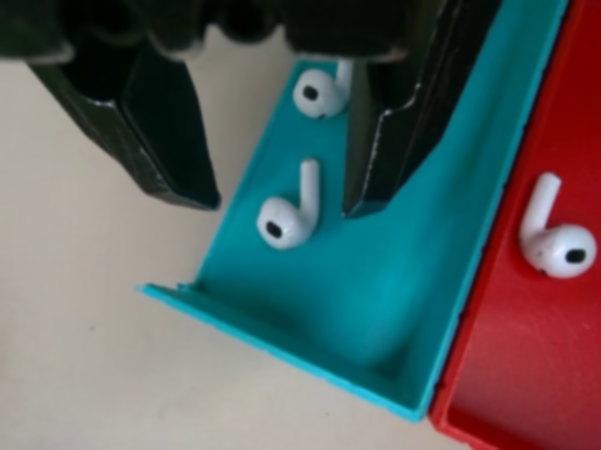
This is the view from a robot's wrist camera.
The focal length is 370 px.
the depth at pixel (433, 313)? Maybe 9.5 centimeters.
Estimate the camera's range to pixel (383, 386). Depth: 8.9 centimeters.
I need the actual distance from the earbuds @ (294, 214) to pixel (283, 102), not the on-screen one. They're about 4.0 centimeters apart.
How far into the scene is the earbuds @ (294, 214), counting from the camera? That's 11.0 centimeters.
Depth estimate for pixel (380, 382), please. Depth: 9.3 centimeters.
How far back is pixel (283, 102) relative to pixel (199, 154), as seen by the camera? About 2.7 centimeters further away.
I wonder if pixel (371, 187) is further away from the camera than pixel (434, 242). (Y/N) N
